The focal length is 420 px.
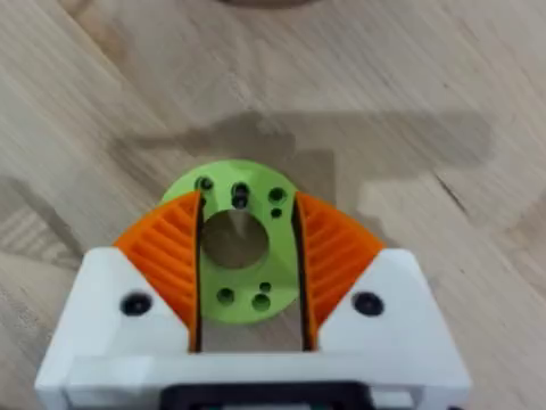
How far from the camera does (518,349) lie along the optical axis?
248 mm

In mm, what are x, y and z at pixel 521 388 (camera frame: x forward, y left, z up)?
(251, -142, -105)

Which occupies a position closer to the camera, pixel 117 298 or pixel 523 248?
pixel 117 298

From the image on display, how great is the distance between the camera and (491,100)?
0.230 metres

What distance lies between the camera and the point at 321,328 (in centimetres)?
12.7

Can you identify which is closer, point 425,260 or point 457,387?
point 457,387

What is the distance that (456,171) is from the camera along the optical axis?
0.768ft

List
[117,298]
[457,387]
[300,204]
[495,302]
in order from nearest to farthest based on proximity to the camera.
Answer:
[457,387]
[117,298]
[300,204]
[495,302]

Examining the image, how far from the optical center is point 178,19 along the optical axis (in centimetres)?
21.9

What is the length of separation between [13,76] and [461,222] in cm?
26.0

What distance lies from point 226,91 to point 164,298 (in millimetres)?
125

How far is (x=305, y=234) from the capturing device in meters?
0.174

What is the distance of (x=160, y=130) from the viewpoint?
0.226 meters

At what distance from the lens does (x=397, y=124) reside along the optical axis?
23.0 centimetres

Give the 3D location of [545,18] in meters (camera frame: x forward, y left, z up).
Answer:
(0.226, -0.141, 0.097)

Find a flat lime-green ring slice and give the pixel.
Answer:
(237, 256)

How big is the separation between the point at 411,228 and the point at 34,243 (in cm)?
21.4

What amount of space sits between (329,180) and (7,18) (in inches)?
7.77
